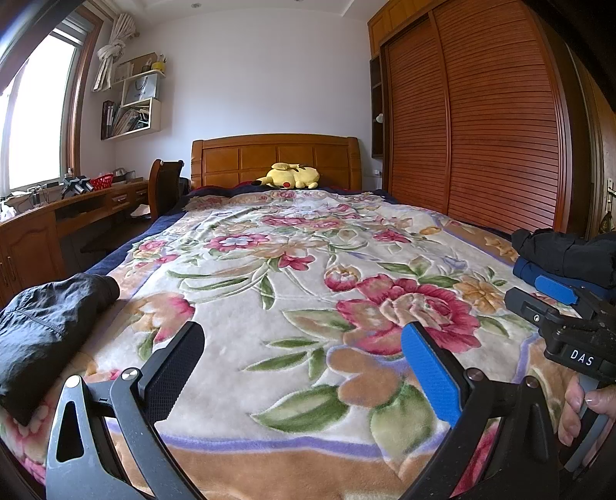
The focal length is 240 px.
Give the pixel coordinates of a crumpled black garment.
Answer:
[46, 331]

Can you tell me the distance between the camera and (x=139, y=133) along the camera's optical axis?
1.46 metres

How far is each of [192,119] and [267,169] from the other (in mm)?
818

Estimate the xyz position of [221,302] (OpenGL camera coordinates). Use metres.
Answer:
(-0.142, -0.077, -0.398)

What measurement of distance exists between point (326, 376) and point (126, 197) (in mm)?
1758

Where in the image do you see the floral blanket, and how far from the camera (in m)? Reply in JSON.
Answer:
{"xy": [308, 269], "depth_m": 0.540}

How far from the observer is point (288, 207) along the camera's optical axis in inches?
53.68

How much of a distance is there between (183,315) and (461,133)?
1.31m

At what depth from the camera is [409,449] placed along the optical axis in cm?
14.5

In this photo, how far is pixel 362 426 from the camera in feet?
0.58

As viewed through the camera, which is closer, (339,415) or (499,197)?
(339,415)

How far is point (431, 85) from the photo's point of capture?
3.104 ft

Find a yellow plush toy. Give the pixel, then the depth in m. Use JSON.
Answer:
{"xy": [289, 177], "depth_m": 1.614}

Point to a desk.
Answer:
(58, 219)

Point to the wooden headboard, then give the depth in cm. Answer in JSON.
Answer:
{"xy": [275, 158], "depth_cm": 176.4}

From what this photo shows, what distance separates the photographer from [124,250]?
654 mm

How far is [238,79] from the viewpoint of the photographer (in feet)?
5.07

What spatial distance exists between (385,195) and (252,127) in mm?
1205

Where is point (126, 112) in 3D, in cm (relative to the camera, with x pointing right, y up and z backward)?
(-146.4, 122.1, -128.5)

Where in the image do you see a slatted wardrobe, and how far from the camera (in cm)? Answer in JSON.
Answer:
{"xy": [481, 135], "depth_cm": 72.5}

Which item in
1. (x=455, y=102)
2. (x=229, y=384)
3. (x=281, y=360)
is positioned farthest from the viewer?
(x=455, y=102)

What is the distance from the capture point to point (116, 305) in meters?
0.36

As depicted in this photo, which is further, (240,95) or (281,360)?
(240,95)
